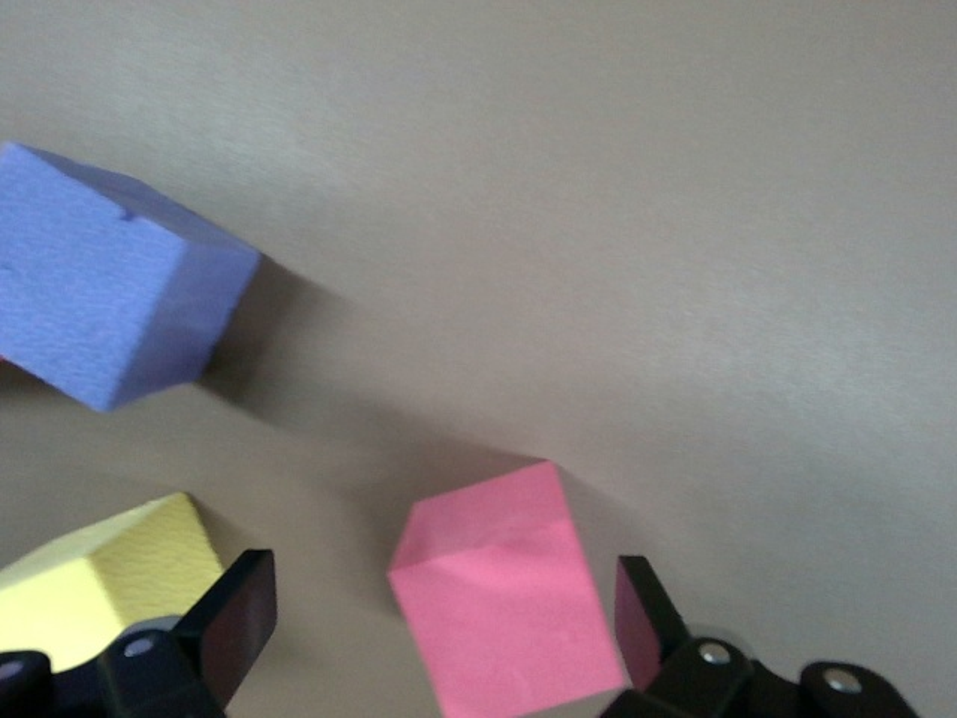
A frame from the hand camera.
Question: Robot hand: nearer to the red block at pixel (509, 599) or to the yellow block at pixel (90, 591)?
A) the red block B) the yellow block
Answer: A)

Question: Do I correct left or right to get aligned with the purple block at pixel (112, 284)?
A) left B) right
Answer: A)

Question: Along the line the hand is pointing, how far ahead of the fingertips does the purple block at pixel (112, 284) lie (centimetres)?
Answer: 1.1 cm

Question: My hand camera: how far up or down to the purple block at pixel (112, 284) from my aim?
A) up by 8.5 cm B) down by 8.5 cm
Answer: A)

